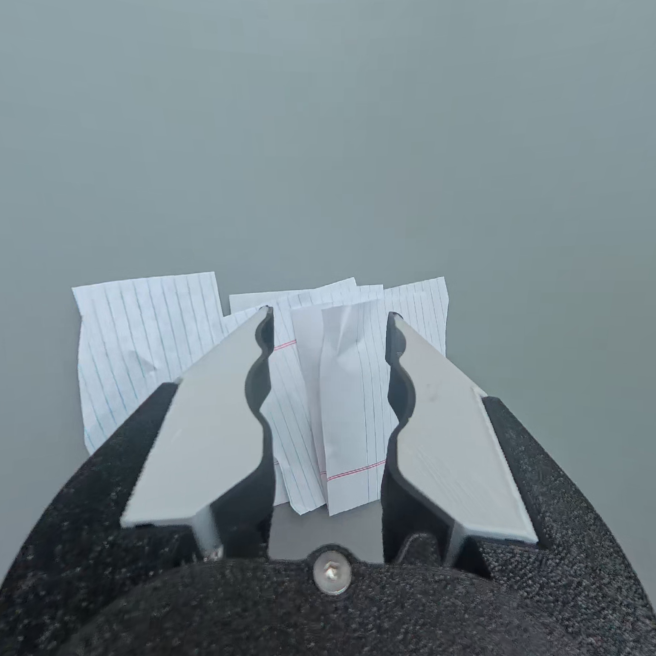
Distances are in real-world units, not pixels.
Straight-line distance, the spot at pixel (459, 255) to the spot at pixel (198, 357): 7.1 in.
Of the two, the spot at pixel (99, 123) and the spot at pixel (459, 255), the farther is the spot at pixel (459, 255).
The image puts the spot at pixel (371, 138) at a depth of 8.7 in.
